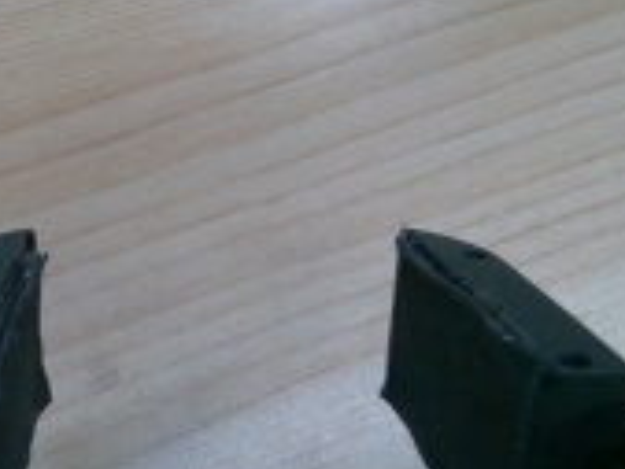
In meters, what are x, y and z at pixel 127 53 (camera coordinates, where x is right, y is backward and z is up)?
(-0.042, -0.179, 0.041)

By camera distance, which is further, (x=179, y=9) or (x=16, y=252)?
(x=179, y=9)

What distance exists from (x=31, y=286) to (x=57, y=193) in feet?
0.239

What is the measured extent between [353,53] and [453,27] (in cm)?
2.5

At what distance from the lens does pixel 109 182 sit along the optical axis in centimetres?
16.0

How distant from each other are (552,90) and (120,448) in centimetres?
12.1

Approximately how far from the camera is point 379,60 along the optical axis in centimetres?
18.8

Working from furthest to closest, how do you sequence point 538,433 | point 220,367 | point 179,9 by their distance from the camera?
point 179,9
point 220,367
point 538,433

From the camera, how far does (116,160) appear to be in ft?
0.535

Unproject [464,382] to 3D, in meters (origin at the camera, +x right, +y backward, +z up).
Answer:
(0.015, -0.088, -0.015)

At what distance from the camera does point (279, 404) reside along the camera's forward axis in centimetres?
14.1

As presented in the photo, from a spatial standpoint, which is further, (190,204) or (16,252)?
(190,204)

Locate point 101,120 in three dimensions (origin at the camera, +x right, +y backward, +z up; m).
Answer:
(-0.045, -0.168, 0.025)

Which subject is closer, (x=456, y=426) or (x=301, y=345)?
(x=456, y=426)

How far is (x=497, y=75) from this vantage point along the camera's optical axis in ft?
0.623

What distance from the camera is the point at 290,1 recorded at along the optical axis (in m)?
0.194

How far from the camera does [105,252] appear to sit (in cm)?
15.1

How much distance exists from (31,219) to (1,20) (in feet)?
0.189

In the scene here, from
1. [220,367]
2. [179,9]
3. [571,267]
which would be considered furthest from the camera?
[179,9]

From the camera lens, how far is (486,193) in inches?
6.78

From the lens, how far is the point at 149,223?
15.6 cm

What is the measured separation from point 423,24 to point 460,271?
0.117m
